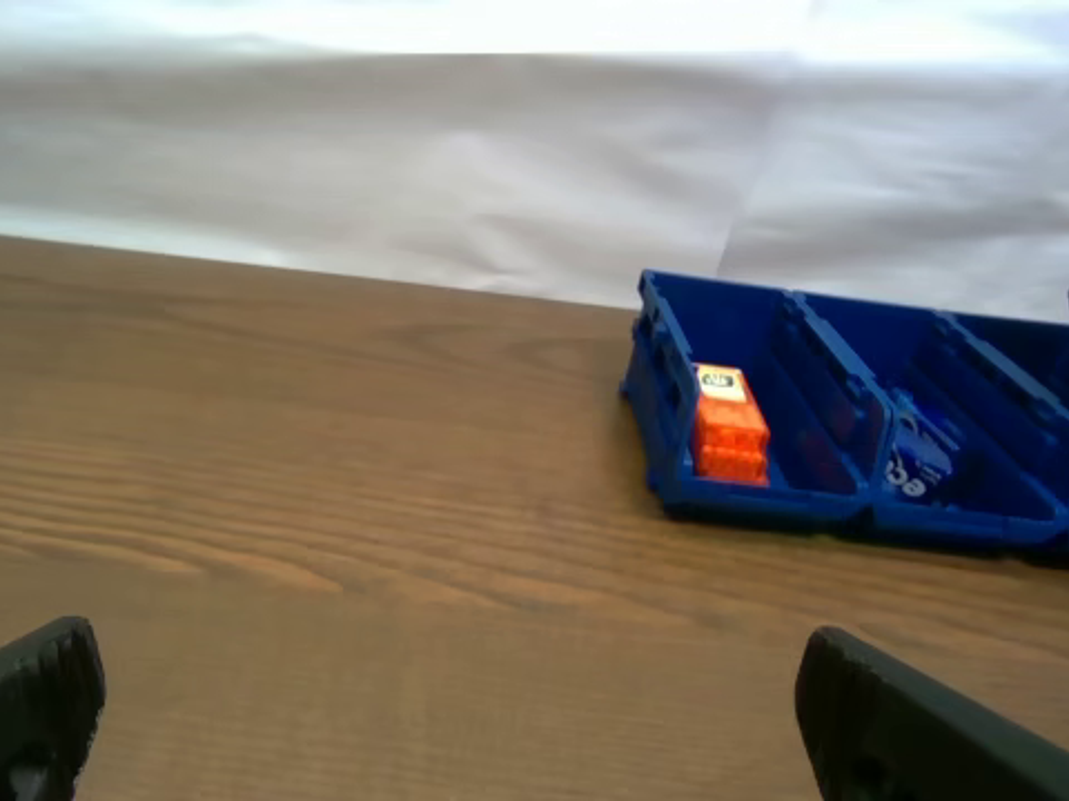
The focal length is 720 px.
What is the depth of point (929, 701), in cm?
7.2
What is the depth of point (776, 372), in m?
0.46
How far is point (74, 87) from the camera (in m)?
0.55
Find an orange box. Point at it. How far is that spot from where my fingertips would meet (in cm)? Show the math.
Where the fingertips would meet: pixel (436, 669), depth ≈ 9.6 cm
Orange box: pixel (729, 423), depth ≈ 39.4 cm
Forward = object depth − fingertip depth = 39.4 − 9.6 = 29.8 cm
Right of the fingertips ≈ 16.1 cm
Down from the fingertips ≈ -2.4 cm
Distance = √(forward² + right² + down²) = √(29.8² + 16.1² + (-2.4)²) = 34.0 cm
